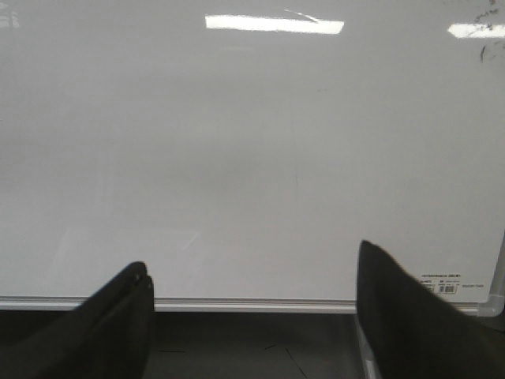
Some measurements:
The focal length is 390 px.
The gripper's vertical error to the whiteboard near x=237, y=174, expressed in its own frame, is 3 in down.
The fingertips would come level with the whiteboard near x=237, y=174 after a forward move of 11 in.
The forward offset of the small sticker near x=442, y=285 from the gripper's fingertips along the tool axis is 12 in.
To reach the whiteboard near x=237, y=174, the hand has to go left.
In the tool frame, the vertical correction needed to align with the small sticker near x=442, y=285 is 8 in down.
